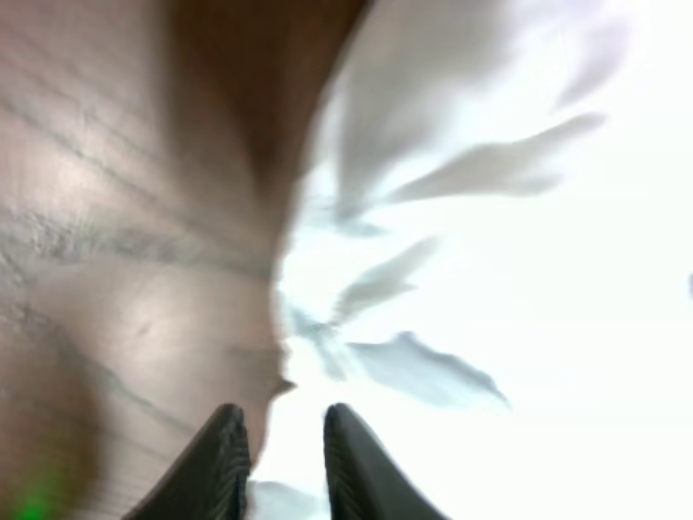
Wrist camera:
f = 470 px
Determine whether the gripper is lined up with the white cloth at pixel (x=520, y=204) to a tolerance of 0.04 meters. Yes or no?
no
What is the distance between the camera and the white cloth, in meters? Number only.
0.135
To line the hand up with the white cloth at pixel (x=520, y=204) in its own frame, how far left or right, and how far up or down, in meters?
0.069 right; 0.028 up
